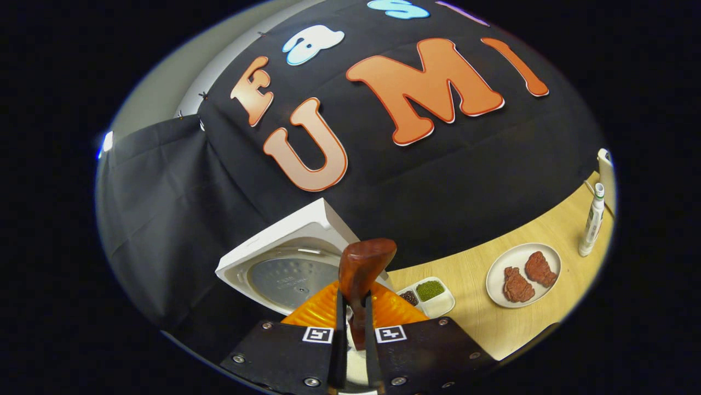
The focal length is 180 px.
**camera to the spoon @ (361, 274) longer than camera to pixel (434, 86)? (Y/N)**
N

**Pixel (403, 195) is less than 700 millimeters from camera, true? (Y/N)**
Y

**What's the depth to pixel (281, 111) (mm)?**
483

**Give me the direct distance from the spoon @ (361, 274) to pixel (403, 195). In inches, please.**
17.7

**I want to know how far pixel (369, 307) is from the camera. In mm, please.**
89

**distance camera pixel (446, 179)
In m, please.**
0.443

